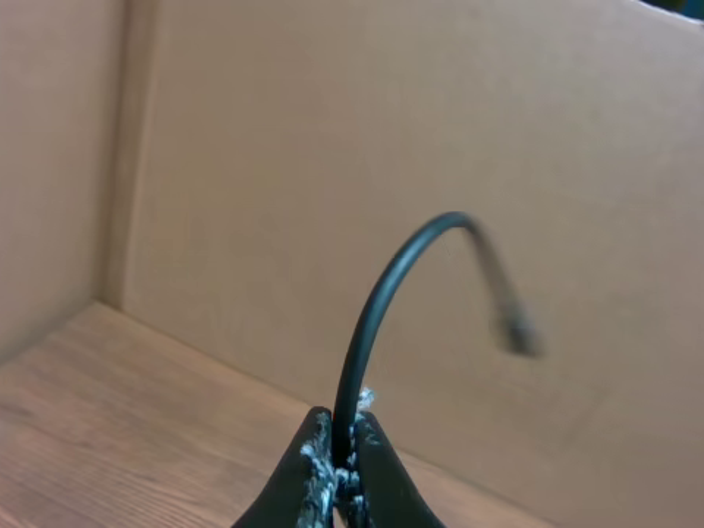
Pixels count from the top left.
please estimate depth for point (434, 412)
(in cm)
81.4cm
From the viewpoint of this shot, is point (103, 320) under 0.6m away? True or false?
False
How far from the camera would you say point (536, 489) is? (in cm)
81.8cm
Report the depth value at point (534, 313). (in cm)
68.7cm
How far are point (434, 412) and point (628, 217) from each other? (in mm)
433mm
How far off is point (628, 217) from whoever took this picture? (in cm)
59.7cm
